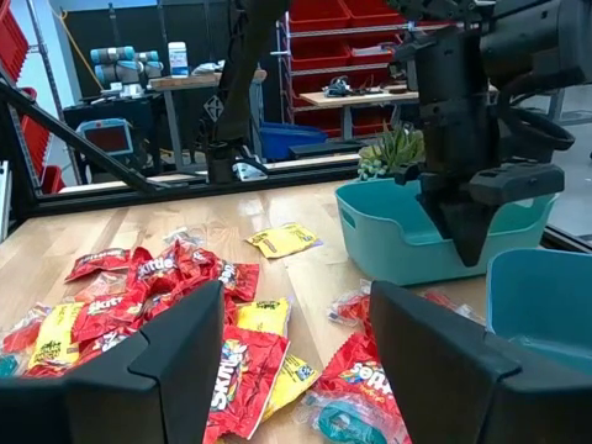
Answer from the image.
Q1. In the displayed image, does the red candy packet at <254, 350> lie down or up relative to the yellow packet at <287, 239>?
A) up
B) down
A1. B

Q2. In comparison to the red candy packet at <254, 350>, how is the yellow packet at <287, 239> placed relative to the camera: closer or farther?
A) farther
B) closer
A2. A

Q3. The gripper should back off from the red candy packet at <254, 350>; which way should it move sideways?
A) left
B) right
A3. B

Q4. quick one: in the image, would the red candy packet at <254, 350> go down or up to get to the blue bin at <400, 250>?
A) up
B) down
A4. A

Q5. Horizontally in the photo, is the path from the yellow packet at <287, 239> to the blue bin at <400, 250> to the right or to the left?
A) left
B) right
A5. B

